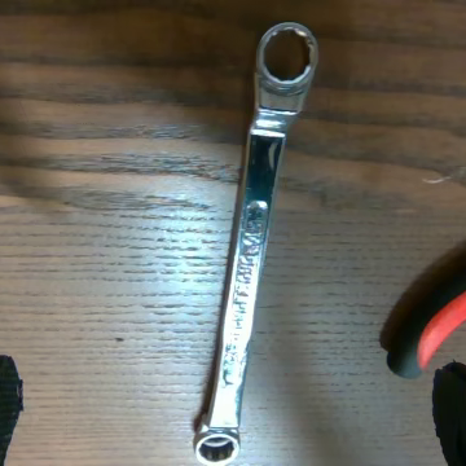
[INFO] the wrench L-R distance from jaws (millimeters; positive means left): -14
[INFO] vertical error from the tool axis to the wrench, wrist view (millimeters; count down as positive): -58
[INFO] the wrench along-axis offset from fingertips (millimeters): 39
